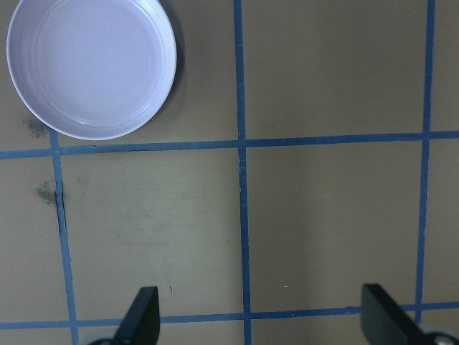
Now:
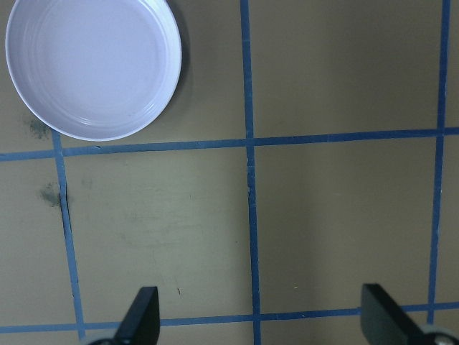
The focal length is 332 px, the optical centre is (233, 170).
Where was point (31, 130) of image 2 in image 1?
[30, 129]
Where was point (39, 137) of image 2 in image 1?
[37, 136]
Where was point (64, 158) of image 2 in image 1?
[60, 157]
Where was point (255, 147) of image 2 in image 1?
[247, 148]
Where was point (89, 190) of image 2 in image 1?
[84, 189]
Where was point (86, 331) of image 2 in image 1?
[79, 328]
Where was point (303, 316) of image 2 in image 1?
[293, 315]
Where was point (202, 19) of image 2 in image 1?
[197, 24]
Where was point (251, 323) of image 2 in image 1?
[242, 321]
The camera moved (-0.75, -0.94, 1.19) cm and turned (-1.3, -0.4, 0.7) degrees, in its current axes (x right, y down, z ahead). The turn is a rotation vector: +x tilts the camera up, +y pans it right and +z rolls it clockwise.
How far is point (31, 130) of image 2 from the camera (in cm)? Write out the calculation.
In image 1: (30, 129)
Lens distortion: small
Without the rotation = (30, 129) rotated by (1.3, 0.4, -0.7) degrees = (32, 124)
Disparity in y = 124 − 130 = -6 px, too small to triangulate
Depth ≈ 41.2 cm
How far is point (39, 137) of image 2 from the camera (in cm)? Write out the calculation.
In image 1: (37, 136)
Lens distortion: small
Without the rotation = (37, 136) rotated by (1.3, 0.4, -0.7) degrees = (39, 131)
Disparity in y = 131 − 137 = -6 px, too small to triangulate
Depth ≈ 41.3 cm
